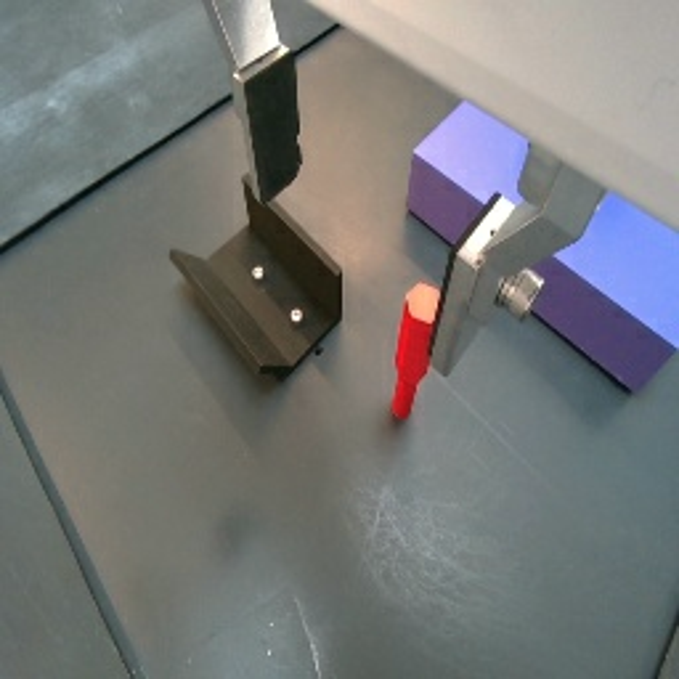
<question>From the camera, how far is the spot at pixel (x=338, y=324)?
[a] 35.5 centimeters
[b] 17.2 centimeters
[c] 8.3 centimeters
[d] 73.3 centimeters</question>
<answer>a</answer>
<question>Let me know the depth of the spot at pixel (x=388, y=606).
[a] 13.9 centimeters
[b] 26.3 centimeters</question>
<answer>b</answer>
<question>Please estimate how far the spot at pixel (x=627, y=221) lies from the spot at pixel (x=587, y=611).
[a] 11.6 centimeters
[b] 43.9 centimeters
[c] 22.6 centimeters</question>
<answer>c</answer>
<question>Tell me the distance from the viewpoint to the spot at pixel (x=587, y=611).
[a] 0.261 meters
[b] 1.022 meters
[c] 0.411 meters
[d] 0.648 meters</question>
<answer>a</answer>
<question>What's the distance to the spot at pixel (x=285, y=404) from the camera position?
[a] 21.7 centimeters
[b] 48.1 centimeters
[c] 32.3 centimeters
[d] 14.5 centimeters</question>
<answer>c</answer>
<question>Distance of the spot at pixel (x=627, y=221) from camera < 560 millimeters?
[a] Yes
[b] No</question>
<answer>a</answer>
